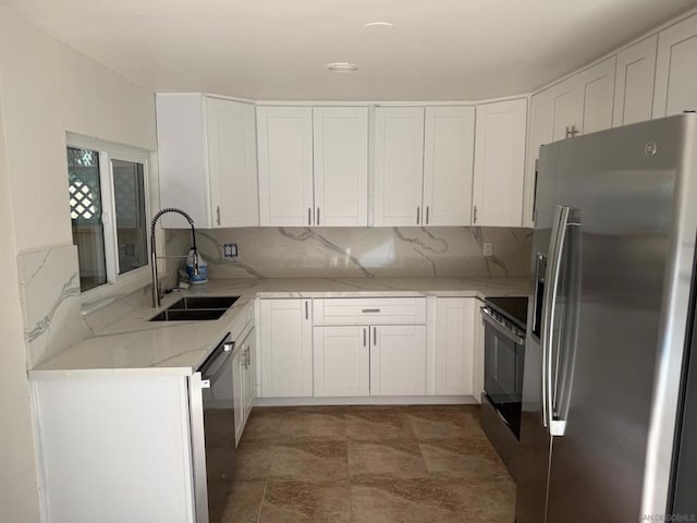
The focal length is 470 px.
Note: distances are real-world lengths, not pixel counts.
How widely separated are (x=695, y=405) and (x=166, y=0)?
1.95m

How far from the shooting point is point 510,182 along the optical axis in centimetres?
323

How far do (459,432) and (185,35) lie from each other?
2.71m

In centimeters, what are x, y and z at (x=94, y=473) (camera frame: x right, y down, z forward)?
(-99, 82, 182)

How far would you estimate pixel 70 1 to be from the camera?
1.58 meters

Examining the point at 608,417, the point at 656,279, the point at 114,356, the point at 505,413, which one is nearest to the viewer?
the point at 656,279

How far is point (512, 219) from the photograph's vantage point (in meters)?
3.24

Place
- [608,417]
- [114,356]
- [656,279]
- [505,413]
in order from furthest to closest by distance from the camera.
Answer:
[505,413]
[114,356]
[608,417]
[656,279]

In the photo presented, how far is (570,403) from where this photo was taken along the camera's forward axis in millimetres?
1535

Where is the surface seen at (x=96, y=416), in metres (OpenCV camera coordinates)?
(-0.97, 0.60, 1.80)

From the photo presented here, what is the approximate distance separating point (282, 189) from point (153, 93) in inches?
40.7

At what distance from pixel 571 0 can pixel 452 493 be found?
2254mm

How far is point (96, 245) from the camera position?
8.06ft

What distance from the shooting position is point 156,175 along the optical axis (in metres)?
3.11

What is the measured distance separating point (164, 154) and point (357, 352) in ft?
6.17

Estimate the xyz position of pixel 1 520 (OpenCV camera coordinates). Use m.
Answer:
(-1.30, 0.97, 1.75)

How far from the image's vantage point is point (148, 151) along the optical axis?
9.99ft

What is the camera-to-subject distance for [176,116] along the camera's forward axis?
3.05 meters

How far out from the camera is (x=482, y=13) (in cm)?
170

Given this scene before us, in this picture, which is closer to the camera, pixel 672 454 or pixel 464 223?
pixel 672 454

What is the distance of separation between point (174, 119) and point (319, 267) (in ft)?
5.04

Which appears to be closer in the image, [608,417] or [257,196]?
[608,417]

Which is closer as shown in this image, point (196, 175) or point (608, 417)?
point (608, 417)
